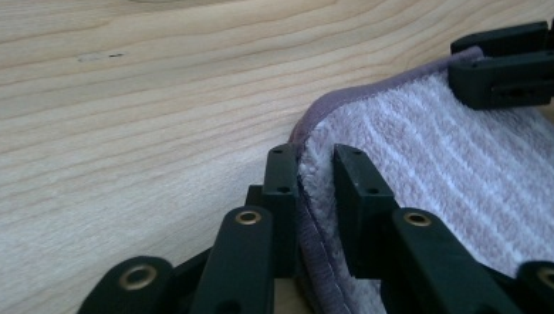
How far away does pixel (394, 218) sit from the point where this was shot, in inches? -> 2.7 inches
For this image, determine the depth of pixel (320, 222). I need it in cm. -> 9.0 centimeters
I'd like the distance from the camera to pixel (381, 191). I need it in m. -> 0.073 meters
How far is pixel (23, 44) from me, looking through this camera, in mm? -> 127 millimeters
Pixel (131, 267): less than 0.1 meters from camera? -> yes
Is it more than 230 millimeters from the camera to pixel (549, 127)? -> no
